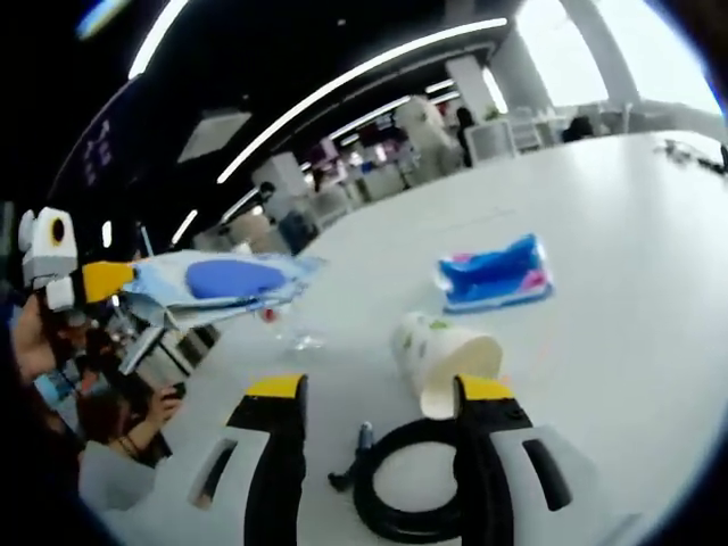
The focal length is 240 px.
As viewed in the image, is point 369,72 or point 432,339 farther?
point 369,72

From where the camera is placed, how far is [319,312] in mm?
423

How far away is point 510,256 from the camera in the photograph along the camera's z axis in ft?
0.813

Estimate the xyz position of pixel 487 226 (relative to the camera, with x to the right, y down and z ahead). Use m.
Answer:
(0.202, -0.083, 0.405)

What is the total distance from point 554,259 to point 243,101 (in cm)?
369.5

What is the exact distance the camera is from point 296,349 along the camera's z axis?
34.5cm

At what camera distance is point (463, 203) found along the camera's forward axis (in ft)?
1.878

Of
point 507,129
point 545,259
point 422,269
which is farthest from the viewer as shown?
point 507,129

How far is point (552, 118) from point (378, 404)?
3.444 m

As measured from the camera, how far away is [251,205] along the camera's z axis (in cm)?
442.3

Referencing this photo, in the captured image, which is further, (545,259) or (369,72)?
(369,72)

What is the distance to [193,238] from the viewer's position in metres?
4.189

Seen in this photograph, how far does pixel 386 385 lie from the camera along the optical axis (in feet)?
0.721

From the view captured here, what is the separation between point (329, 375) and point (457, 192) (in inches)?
24.48

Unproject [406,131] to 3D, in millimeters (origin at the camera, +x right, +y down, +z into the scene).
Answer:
(340, -1601, 2396)

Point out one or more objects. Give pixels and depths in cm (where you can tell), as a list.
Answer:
- black cable [404, 484]
- tipped paper cup [441, 357]: 14.1 cm

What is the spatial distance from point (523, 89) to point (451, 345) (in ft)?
16.972

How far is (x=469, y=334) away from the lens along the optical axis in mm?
150
